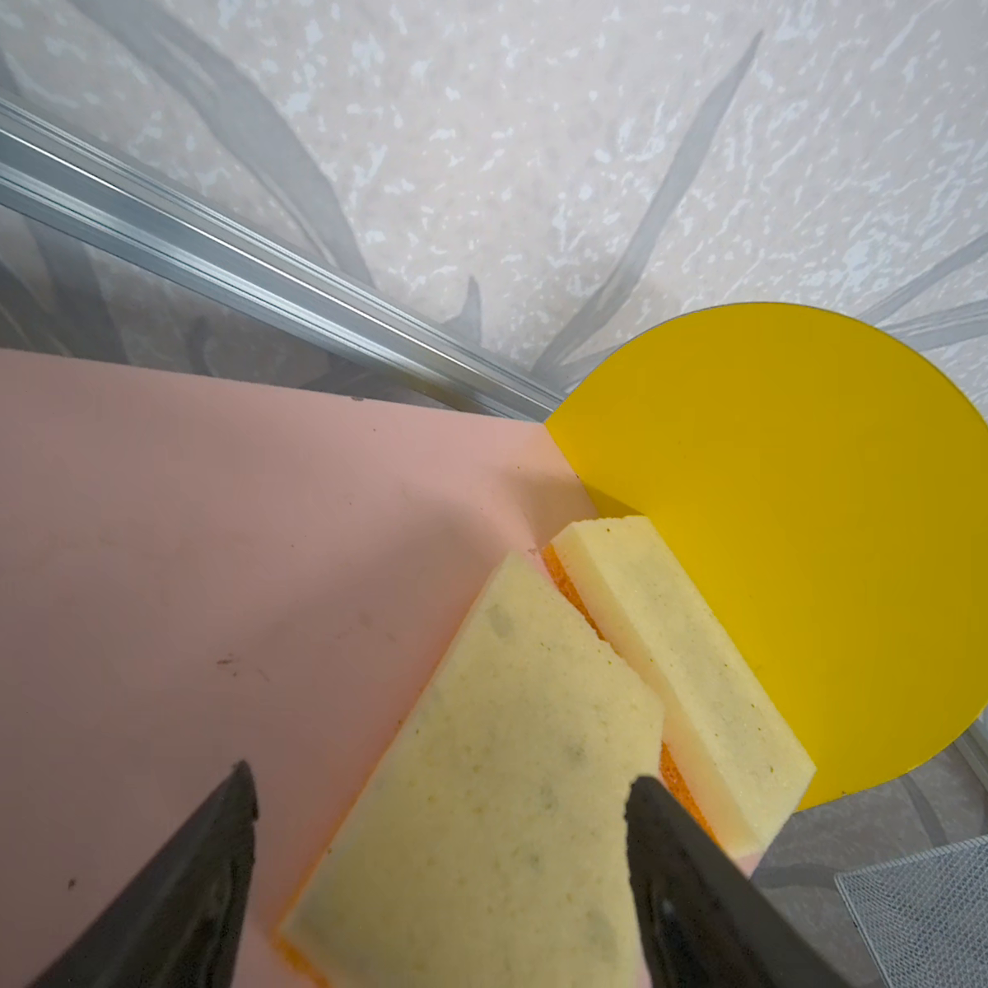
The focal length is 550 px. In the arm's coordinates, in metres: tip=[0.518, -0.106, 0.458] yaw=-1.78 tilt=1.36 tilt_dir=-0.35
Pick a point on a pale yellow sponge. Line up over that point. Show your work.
Pale yellow sponge: pixel (468, 883)
Where the gripper would land: (381, 847)
Gap right in the picture ≈ 0.019 m
Gap up in the picture ≈ -0.003 m
Picture right, in the arm's axes = (cos(yaw), sin(yaw)) = (cos(-1.78), sin(-1.78)) = (-0.208, -0.978)
Picture up, in the arm's axes = (-sin(yaw), cos(yaw)) = (0.978, -0.208)
Move = gap right × picture right + gap up × picture up = 0.019 × (-0.208, -0.978) + (-0.003) × (0.978, -0.208) = (-0.007, -0.018) m
Goal = tip + move = (0.518, -0.106) + (-0.007, -0.018) = (0.511, -0.124) m
Distance to move = √((-0.007)² + (-0.018)²) = 0.019 m
Lined up before the move (within 0.02 m)? 0.019 < 0.02, so yes
